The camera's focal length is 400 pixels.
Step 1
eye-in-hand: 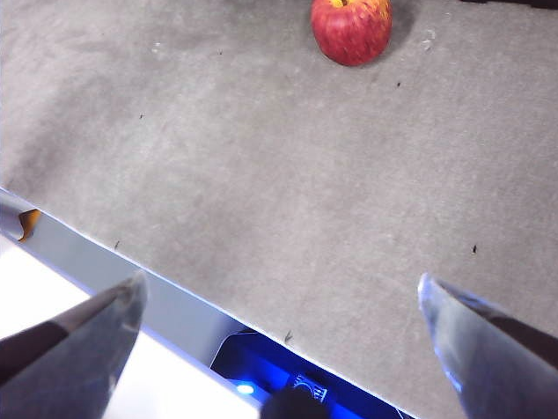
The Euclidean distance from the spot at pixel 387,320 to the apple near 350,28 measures two hundred forty-four millimetres.
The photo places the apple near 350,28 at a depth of three hundred thirty-eight millimetres.
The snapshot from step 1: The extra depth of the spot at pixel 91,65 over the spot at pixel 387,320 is two hundred forty-six millimetres.
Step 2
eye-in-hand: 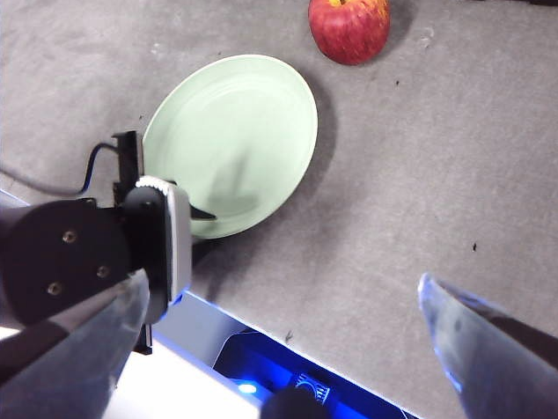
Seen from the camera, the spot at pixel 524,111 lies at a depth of three hundred fifteen millimetres.
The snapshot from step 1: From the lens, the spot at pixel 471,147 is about three hundred twenty-four millimetres away.
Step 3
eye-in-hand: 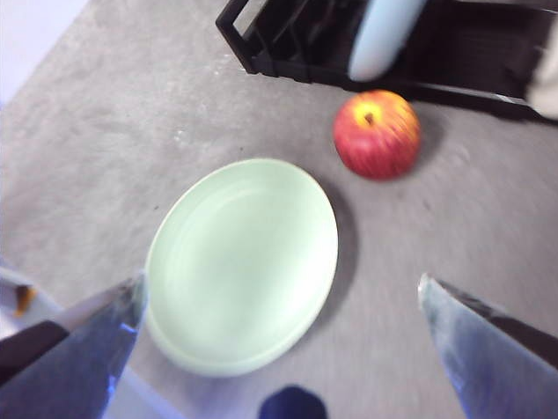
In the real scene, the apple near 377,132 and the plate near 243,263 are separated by one hundred seventy-seven millimetres, point to point.
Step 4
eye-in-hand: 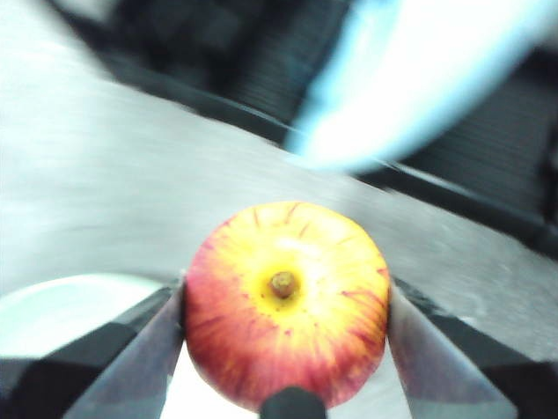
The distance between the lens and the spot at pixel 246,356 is one hundred one millimetres.
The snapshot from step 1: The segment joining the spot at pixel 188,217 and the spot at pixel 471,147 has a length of two hundred seventy millimetres.
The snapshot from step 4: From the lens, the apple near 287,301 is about one hundred seven millimetres away.
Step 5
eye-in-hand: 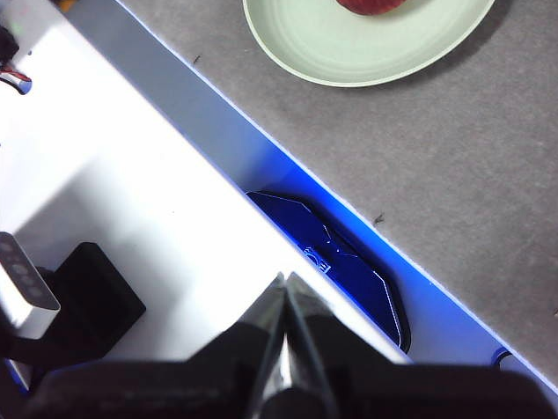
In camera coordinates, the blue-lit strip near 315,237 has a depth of nine hundred ninety-four millimetres.
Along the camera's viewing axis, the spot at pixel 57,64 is four hundred twenty-four millimetres out.
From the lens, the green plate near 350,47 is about three hundred eighteen millimetres away.
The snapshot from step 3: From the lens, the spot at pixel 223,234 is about four hundred twelve millimetres away.
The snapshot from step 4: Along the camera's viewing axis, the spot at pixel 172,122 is two hundred seventy-six millimetres out.
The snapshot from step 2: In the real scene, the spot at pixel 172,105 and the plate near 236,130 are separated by eighty-two millimetres, point to point.
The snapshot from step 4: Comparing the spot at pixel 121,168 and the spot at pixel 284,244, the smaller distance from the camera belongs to the spot at pixel 284,244.
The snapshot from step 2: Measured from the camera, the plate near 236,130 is four hundred twenty-three millimetres away.
